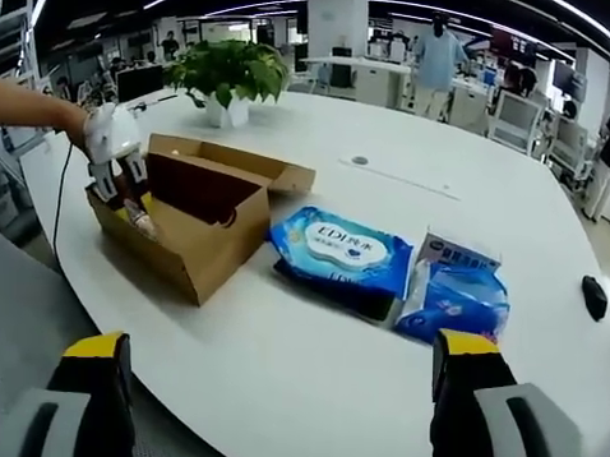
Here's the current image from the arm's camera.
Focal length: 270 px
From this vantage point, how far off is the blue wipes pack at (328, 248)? 12.6 inches
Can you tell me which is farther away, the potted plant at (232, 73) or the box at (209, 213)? The potted plant
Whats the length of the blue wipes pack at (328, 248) 7.0 inches
